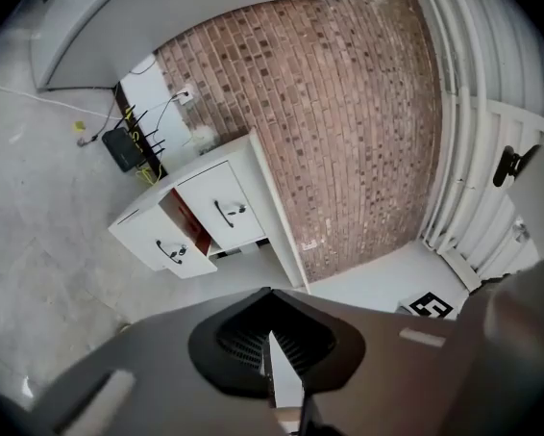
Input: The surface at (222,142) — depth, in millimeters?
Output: 848 millimeters
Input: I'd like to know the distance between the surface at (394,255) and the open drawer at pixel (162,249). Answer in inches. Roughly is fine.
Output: 99 inches
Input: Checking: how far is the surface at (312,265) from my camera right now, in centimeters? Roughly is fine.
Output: 170 centimeters
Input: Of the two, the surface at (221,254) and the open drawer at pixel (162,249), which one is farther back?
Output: The surface at (221,254)
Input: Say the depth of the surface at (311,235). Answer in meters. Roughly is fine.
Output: 1.39 meters
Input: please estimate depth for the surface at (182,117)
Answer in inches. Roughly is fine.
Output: 28 inches
